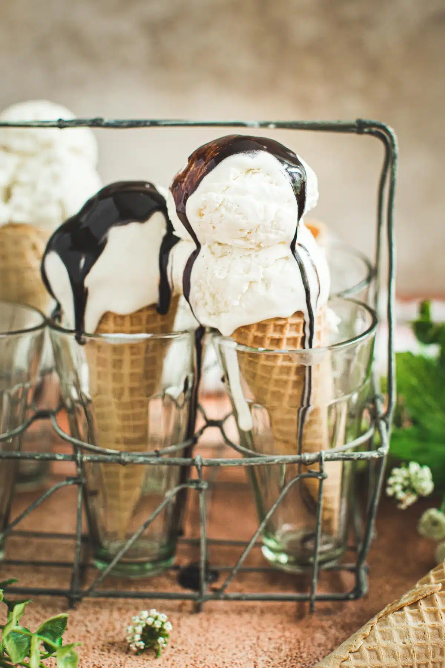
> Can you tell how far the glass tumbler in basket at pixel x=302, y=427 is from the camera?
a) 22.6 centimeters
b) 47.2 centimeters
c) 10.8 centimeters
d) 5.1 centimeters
b
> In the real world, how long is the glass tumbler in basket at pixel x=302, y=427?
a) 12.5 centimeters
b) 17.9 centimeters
a
